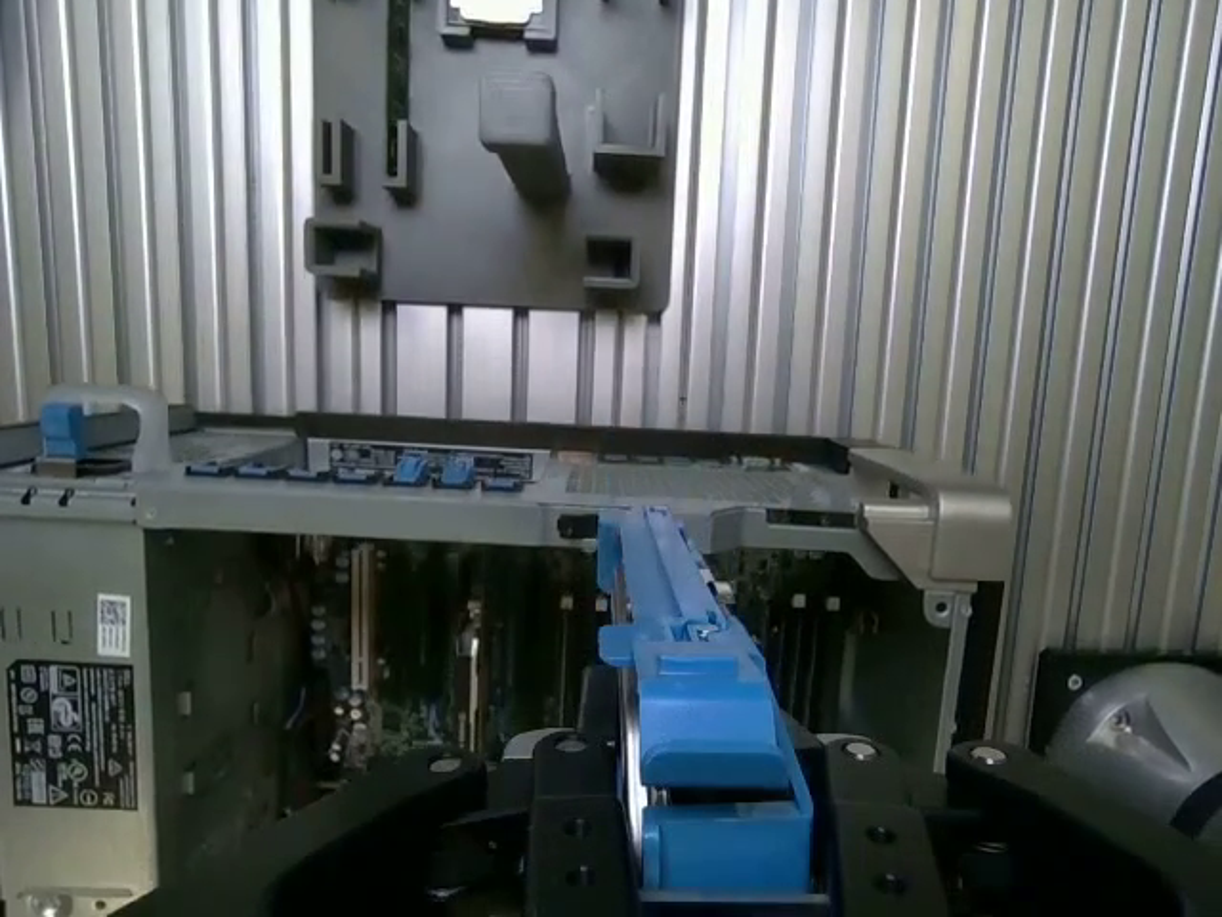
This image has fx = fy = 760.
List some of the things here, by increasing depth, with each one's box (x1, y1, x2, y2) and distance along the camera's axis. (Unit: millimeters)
open metal computer chassis: [0, 407, 1012, 766]; 300 mm
round gray metal device: [1046, 663, 1222, 846]; 450 mm

